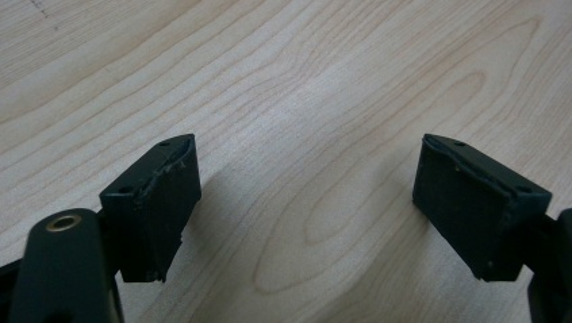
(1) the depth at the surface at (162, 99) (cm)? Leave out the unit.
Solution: 11.6
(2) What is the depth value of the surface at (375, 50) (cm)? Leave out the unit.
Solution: 12.8
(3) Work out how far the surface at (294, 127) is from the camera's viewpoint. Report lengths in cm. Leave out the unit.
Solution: 11.1
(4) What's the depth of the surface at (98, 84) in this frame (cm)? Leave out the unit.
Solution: 11.9
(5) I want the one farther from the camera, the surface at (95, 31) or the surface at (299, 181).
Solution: surface at (95, 31)
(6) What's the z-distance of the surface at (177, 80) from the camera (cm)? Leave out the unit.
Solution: 12.0
